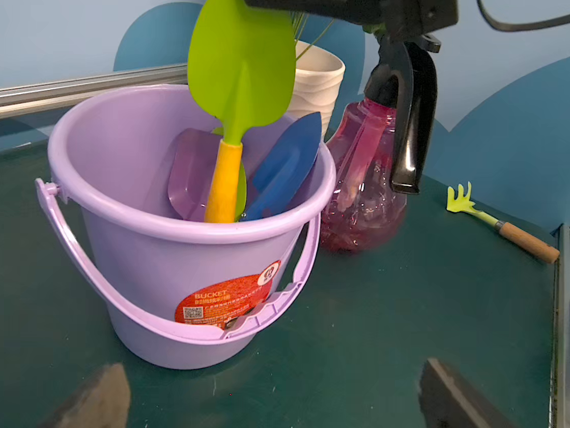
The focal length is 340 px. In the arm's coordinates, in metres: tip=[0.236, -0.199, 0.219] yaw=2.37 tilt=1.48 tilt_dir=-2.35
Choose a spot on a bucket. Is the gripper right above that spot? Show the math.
Bucket: pixel (151, 265)
Going straight down, the gripper lands: below the image
Offset right in the image ~ -0.061 m
Offset up in the image ~ 0.090 m
Image right, in the arm's axes = (cos(yaw), sin(yaw)) = (cos(2.37), sin(2.37)) = (-0.717, 0.697)
Image up, in the arm's axes = (-sin(yaw), cos(yaw)) = (-0.697, -0.717)
Move = offset right * image right + offset up * image up = -0.061 * (-0.717, 0.697) + 0.090 * (-0.697, -0.717) = (-0.019, -0.107) m
Goal = tip + move = (0.236, -0.199) + (-0.019, -0.107) = (0.217, -0.306) m
Distance to move = sqrt((-0.019)**2 + (-0.107)**2) = 0.109 m
Lined up (within 0.02 m)? 0.109 >= 0.02, so no
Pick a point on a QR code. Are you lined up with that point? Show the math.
QR code: pixel (192, 312)
Going straight down, the gripper lands: below the image
Offset right in the image ~ -0.035 m
Offset up in the image ~ 0.095 m
Image right, in the arm's axes = (cos(yaw), sin(yaw)) = (cos(2.37), sin(2.37)) = (-0.717, 0.697)
Image up, in the arm's axes = (-sin(yaw), cos(yaw)) = (-0.697, -0.717)
Move = offset right * image right + offset up * image up = -0.035 * (-0.717, 0.697) + 0.095 * (-0.697, -0.717) = (-0.041, -0.093) m
Goal = tip + move = (0.236, -0.199) + (-0.041, -0.093) = (0.195, -0.292) m
Distance to move = sqrt((-0.041)**2 + (-0.093)**2) = 0.102 m
Lined up (within 0.02 m)? 0.102 >= 0.02, so no
